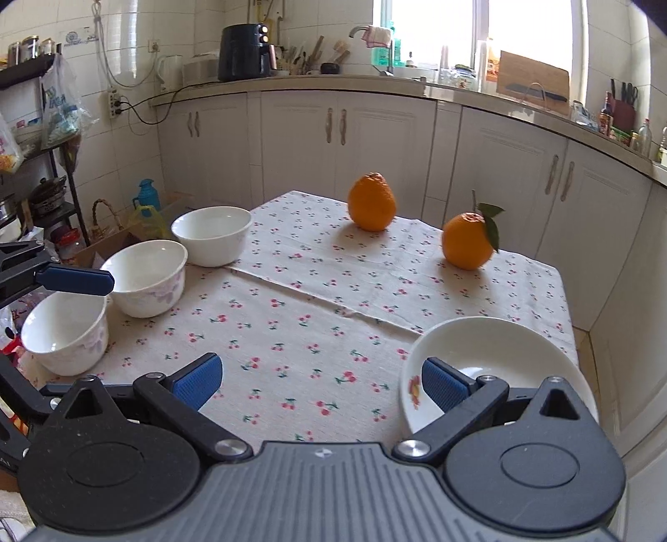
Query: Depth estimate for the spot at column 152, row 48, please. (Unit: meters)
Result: Roughly 1.227 meters.
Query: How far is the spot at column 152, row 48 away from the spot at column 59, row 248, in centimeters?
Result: Around 127.0 centimeters, point to point.
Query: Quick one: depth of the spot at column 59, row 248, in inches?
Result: Depth: 41.8 inches.
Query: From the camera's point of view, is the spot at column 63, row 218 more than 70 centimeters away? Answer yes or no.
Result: Yes.
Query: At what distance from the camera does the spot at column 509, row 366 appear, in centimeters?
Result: 25.8 centimeters or so.
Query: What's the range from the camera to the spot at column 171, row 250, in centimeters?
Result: About 34.4 centimeters from the camera.
